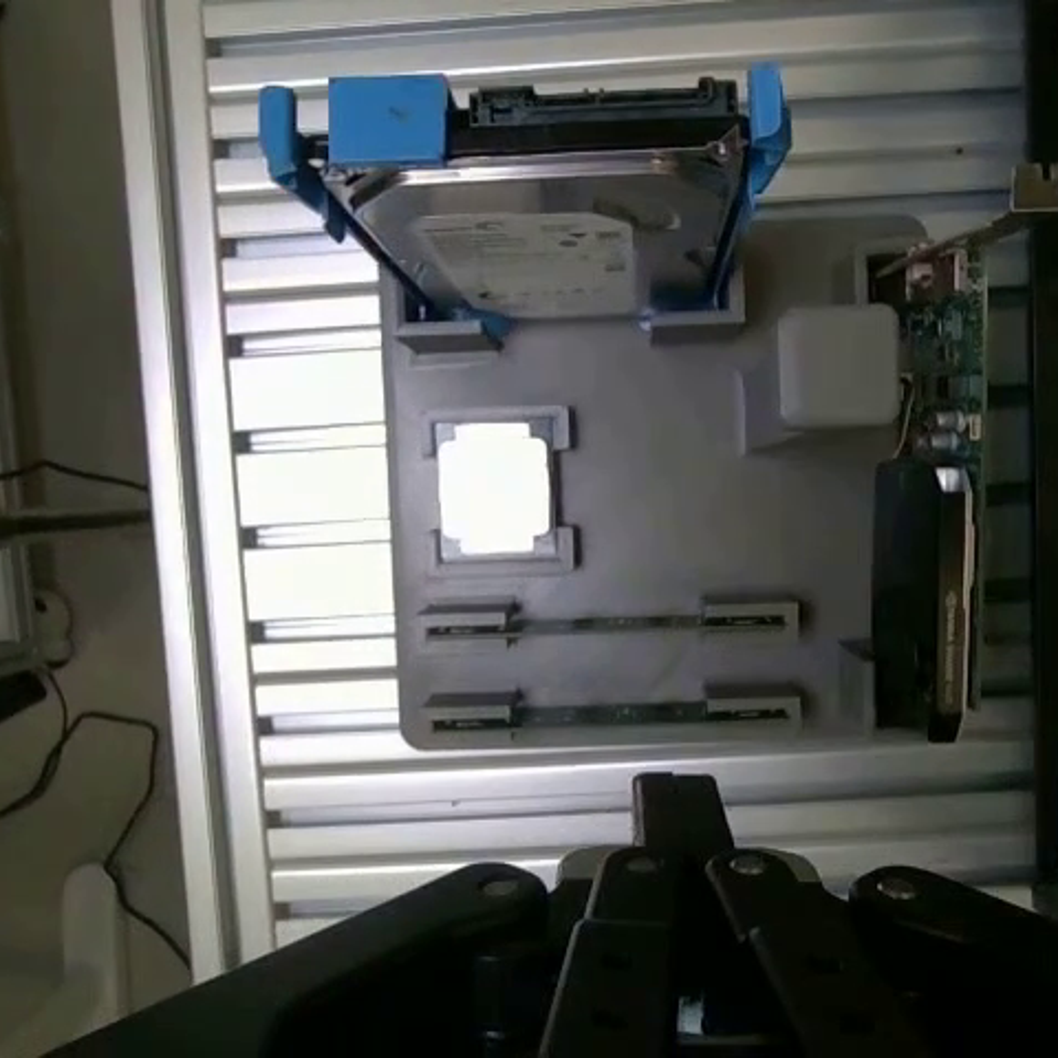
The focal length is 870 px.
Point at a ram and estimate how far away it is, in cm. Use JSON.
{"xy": [613, 708], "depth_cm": 35.2}
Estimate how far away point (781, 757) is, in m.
0.358
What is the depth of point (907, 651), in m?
0.294
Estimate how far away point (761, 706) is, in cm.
33.1
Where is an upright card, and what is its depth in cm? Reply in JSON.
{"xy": [926, 594], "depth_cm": 28.0}
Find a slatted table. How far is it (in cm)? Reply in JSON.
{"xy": [303, 331], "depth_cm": 35.7}
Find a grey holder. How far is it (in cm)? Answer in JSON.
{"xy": [635, 554], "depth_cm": 34.7}
